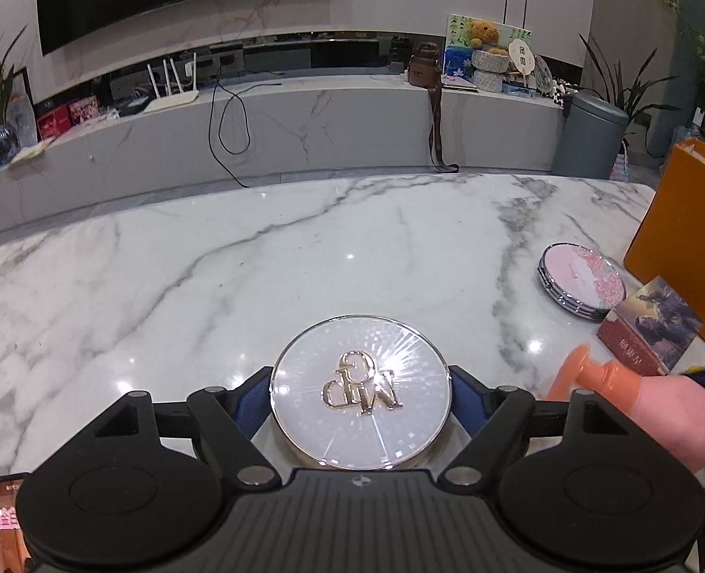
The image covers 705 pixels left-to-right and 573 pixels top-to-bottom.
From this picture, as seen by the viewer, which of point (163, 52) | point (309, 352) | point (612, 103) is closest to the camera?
point (309, 352)

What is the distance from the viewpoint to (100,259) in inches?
9.40

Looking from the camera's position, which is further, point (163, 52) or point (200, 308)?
point (163, 52)

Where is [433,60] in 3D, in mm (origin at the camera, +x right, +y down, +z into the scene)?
(274, -779, 1012)

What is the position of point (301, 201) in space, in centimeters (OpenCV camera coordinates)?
(-4.3, -7.2, 29.2)

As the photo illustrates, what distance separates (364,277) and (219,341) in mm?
97

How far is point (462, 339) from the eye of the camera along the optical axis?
0.19 meters

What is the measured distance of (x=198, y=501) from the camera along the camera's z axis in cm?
4.9

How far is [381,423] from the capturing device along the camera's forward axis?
4.58 inches

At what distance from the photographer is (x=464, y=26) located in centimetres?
106.1

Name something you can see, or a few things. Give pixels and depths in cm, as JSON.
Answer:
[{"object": "marble table", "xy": [217, 266], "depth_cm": 23.1}, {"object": "gold logo", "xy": [361, 389], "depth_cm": 12.5}, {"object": "grey bin", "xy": [588, 134], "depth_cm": 100.3}]

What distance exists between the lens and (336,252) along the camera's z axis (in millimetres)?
242

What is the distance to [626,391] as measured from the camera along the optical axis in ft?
0.39

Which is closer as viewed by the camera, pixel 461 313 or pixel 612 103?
pixel 461 313

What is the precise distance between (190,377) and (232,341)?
31 mm

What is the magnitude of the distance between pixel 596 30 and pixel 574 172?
83.6cm

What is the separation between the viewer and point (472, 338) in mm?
188

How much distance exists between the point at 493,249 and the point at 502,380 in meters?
0.11
